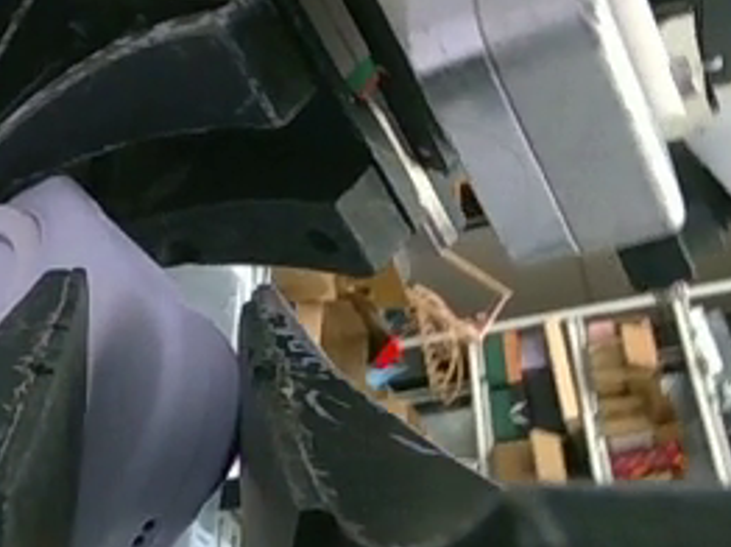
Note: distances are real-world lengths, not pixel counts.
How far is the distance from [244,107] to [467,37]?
56mm

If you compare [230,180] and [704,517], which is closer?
[704,517]

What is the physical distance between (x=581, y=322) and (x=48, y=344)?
451.5 centimetres

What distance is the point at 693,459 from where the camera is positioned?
410.8 cm

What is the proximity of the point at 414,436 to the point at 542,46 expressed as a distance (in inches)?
2.24

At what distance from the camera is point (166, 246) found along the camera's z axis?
0.215 metres

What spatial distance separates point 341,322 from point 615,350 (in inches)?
49.44

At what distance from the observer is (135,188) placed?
0.701 ft

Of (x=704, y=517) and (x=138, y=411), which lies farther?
(x=138, y=411)

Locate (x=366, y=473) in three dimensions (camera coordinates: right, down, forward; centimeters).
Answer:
(0.0, 1.4, 8.3)

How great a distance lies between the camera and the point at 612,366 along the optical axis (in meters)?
4.389

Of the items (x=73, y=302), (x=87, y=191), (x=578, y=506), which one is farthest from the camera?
(x=87, y=191)

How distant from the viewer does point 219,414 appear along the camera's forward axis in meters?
0.142

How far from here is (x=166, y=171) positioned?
21.2cm

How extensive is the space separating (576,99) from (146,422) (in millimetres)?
66

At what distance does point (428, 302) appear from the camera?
443.1cm

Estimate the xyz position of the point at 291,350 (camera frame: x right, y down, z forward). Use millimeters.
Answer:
(-8, 8, 112)

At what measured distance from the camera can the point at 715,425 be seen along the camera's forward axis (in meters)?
4.120

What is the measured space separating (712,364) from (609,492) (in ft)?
14.523

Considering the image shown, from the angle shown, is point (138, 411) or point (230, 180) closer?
point (138, 411)

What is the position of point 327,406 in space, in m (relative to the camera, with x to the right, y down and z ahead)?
(-0.004, 0.011, 0.098)

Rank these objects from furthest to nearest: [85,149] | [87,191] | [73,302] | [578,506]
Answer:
[87,191] → [85,149] → [73,302] → [578,506]

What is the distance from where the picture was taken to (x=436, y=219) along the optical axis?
21.5cm
